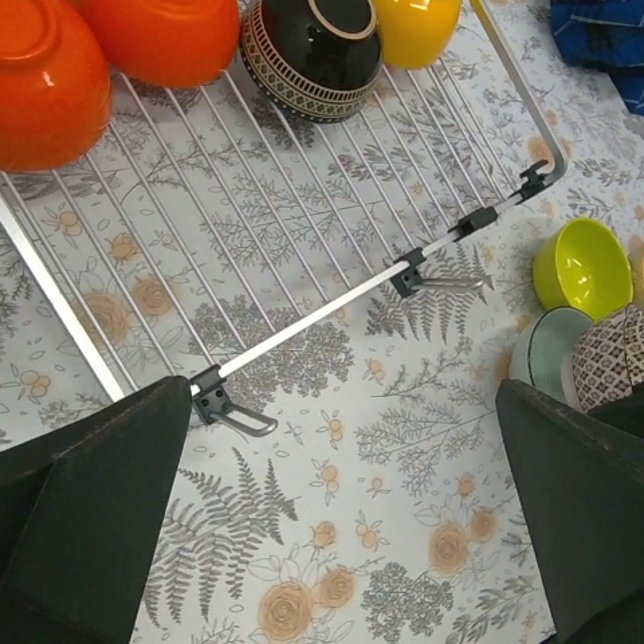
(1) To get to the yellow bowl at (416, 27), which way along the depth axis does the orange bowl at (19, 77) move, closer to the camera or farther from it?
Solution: Farther.
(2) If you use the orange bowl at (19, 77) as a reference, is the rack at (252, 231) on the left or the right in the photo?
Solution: Right.
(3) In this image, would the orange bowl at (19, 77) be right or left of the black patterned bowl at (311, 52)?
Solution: Left.
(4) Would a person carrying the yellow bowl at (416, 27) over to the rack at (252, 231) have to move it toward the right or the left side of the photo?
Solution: Left.
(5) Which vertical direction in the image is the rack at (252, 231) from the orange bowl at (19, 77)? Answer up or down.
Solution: Down.
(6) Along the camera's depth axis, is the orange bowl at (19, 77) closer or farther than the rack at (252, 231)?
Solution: Closer.
